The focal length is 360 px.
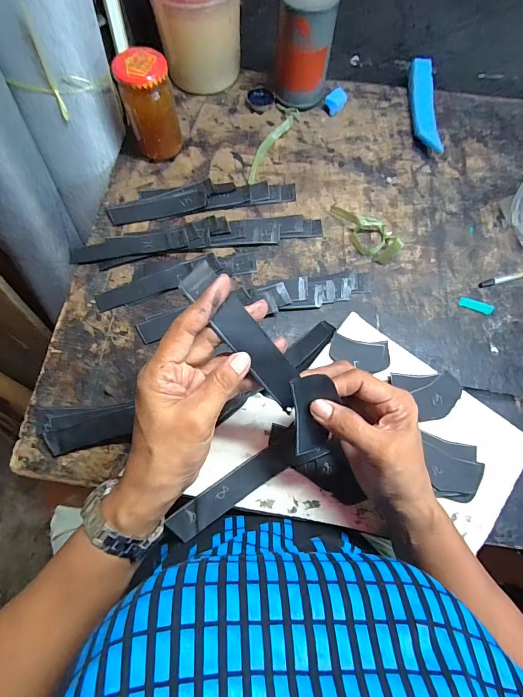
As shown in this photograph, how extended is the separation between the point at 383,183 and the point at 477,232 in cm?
13.8

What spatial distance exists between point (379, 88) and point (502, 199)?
0.26 m

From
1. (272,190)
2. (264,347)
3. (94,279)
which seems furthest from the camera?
(272,190)

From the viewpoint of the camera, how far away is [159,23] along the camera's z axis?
1.552 ft

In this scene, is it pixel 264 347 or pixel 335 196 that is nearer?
pixel 264 347

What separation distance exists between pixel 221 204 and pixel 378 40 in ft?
1.19

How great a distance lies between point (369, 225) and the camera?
0.45 metres

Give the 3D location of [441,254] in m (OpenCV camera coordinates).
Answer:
(0.227, -0.118, 0.451)

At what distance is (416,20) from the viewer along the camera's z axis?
0.51 meters

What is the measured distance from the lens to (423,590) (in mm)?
212

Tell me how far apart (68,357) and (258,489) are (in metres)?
0.25

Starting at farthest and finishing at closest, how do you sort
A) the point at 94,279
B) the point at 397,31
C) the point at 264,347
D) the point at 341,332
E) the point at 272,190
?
the point at 397,31 → the point at 272,190 → the point at 94,279 → the point at 341,332 → the point at 264,347

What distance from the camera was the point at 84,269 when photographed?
0.43 m

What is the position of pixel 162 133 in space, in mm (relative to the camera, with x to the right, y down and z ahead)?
(-126, -274, 455)

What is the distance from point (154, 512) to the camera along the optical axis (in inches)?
9.17

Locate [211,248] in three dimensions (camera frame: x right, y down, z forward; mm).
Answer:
(-62, -124, 443)

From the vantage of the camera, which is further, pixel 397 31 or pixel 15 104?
pixel 397 31

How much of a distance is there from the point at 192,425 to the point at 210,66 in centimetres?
52.7

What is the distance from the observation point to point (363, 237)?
1.501 ft

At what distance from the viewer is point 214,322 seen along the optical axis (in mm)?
252

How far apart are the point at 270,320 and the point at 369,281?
0.433 ft

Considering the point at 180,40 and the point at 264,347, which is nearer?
the point at 264,347

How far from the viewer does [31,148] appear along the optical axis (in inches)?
17.57
